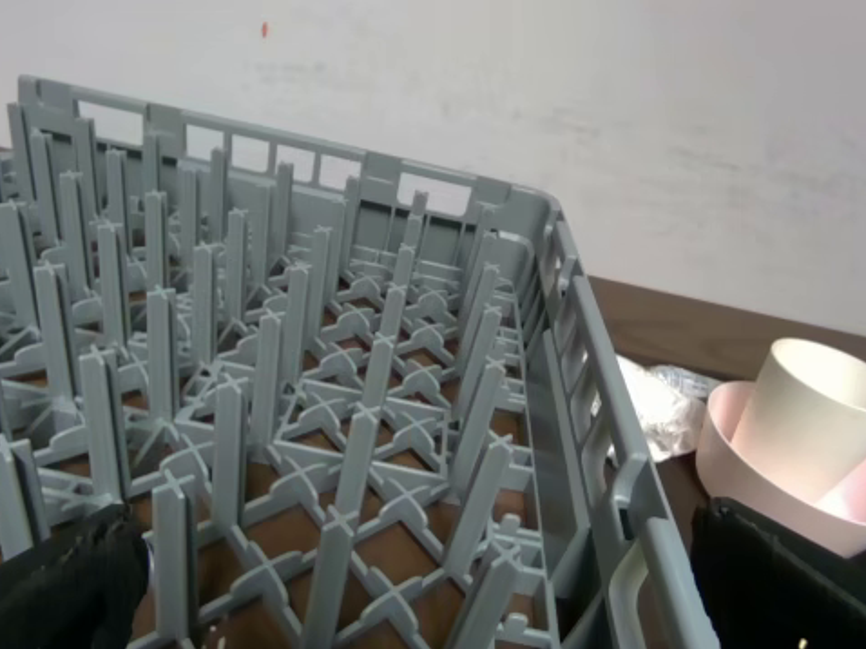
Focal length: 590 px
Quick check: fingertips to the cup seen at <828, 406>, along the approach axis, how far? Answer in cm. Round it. About 18 cm
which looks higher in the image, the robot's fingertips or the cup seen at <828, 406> The cup seen at <828, 406>
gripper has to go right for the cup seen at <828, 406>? Yes
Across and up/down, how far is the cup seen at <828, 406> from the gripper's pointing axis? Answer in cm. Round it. Right by 21 cm and down by 9 cm
